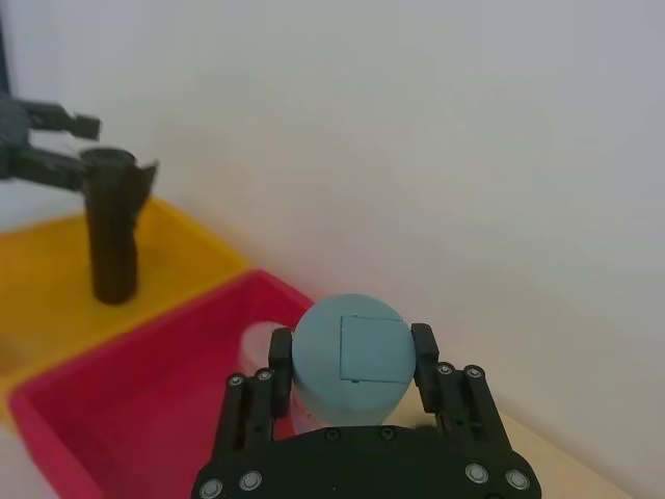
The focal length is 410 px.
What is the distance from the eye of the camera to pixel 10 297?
0.408 m

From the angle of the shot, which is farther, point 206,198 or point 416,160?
point 206,198

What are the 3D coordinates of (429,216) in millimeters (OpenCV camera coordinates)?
(86, -30, 372)

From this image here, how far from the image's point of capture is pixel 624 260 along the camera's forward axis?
0.286 meters

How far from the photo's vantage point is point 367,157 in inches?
15.43

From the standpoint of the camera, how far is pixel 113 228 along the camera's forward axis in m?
0.372

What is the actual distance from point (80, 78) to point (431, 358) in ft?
2.236

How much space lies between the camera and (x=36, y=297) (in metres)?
0.417

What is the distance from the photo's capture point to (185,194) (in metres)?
0.580

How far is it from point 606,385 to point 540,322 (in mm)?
66

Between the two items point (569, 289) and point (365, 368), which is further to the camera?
point (569, 289)

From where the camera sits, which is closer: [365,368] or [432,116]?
[365,368]

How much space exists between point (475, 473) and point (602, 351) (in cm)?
27.9

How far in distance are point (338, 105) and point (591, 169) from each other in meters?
0.224

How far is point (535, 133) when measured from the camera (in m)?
0.296

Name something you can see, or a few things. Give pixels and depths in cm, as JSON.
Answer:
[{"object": "blue cap", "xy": [350, 352], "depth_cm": 15.5}]

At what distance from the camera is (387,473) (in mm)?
98

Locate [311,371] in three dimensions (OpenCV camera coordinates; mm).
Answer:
(-9, 45, 151)
